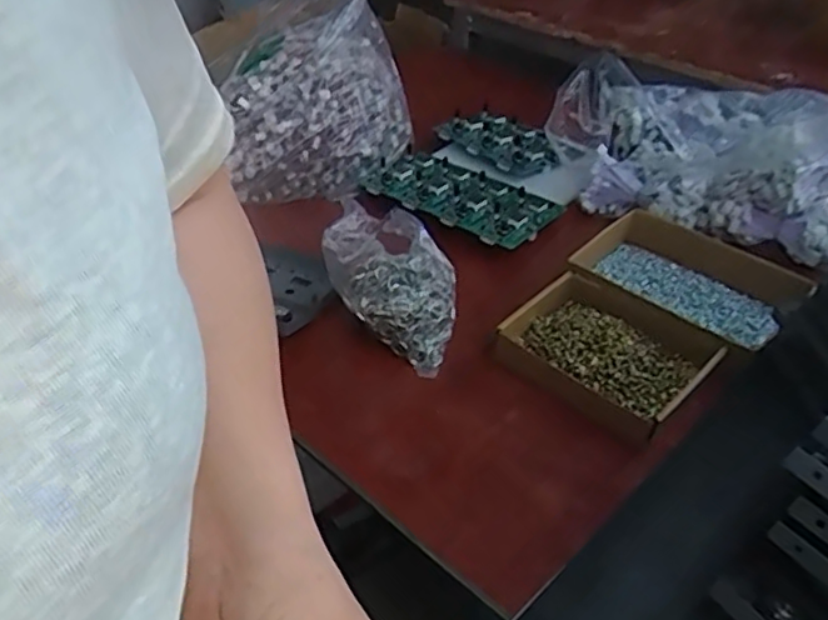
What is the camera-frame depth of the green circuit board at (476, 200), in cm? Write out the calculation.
Opposite edges: (389, 167), (541, 231)
Physical size across the line of sight ≈ 21.0 cm
Size in pixels = sqrt((541 - 389)^2 + (231 - 167)^2) = 165 px
Focal length ≈ 730 px
Depth = focal length * physical size / size in pixels = 730 * 21.0 / 165 = 92.9 cm
